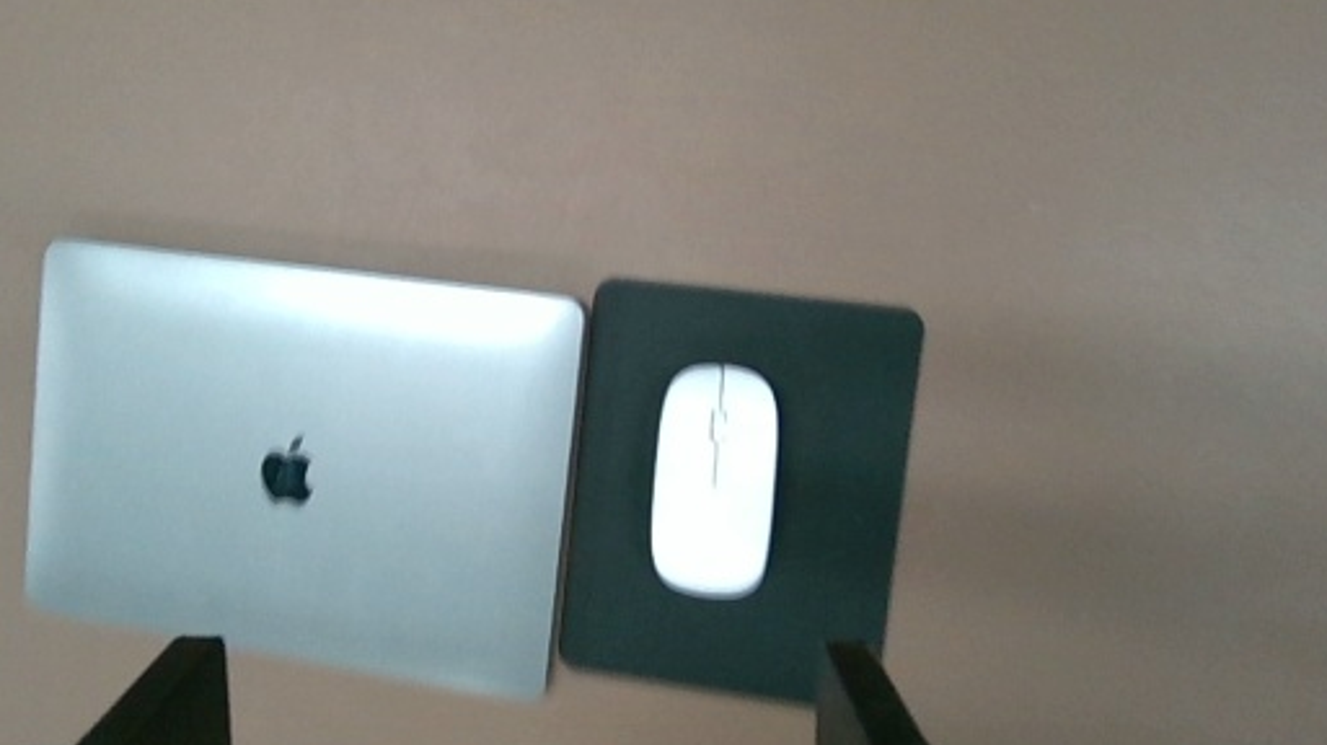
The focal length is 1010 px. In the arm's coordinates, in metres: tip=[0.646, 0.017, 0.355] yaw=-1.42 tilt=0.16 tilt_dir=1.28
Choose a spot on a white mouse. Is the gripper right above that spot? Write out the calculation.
White mouse: pixel (717, 433)
Going straight down, the gripper lands at: (666, 423)
Gap right in the image ≈ 0.025 m
Gap up in the image ≈ -0.005 m
Image right, in the arm's axes = (cos(yaw), sin(yaw)) = (cos(-1.42), sin(-1.42)) = (0.150, -0.989)
Image up, in the arm's axes = (-sin(yaw), cos(yaw)) = (0.989, 0.150)
Move = gap right × image right + gap up × image up = 0.025 × (0.150, -0.989) + (-0.005) × (0.989, 0.150) = (-0.001, -0.025) m
New position = tip + move = (0.646, 0.017) + (-0.001, -0.025) = (0.645, -0.008) m
Distance to move = √((-0.001)² + (-0.025)²) = 0.025 m
Lined up (within 0.02 m)? 0.025 ≥ 0.02, so no
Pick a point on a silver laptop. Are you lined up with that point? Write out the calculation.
Silver laptop: pixel (309, 464)
Going straight down, the gripper lands at: (666, 423)
Gap right in the image ≈ -0.189 m
Gap up in the image ≈ -0.022 m
Image right, in the arm's axes = (cos(yaw), sin(yaw)) = (cos(-1.42), sin(-1.42)) = (0.150, -0.989)
Image up, in the arm's axes = (-sin(yaw), cos(yaw)) = (0.989, 0.150)
Move = gap right × image right + gap up × image up = -0.189 × (0.150, -0.989) + (-0.022) × (0.989, 0.150) = (-0.050, 0.184) m
New position = tip + move = (0.646, 0.017) + (-0.050, 0.184) = (0.596, 0.201) m
Distance to move = √((-0.050)² + 0.184²) = 0.191 m
Lined up (within 0.02 m)? 0.191 ≥ 0.02, so no
